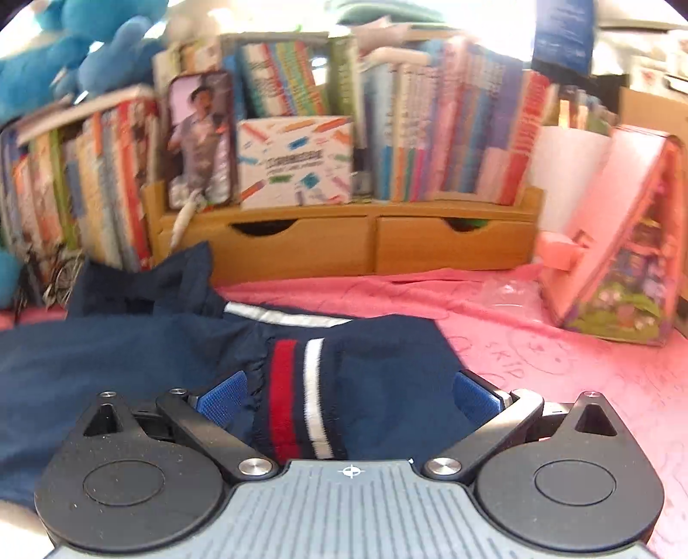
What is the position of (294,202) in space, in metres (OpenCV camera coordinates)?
(-0.060, -0.099, 0.324)

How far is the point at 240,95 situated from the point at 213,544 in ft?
1.271

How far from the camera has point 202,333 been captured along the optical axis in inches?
8.05

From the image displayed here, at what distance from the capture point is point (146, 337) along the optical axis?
0.637 ft

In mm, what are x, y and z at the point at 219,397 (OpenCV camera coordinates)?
(-45, 34, 98)

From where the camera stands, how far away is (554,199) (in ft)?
1.232

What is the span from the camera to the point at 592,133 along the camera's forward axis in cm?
29.4

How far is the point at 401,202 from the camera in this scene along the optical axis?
357 mm

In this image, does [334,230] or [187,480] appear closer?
[187,480]

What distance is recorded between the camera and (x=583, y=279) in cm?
28.4

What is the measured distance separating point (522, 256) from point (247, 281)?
360 millimetres

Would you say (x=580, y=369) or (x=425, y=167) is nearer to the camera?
(x=580, y=369)

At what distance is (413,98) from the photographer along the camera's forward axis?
0.313m

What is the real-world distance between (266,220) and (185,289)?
11.5 cm

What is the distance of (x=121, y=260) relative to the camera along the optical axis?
1.052ft

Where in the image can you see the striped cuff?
[301,396]

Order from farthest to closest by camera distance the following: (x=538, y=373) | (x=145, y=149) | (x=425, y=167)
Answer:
1. (x=425, y=167)
2. (x=145, y=149)
3. (x=538, y=373)

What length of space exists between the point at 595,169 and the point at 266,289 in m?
0.431
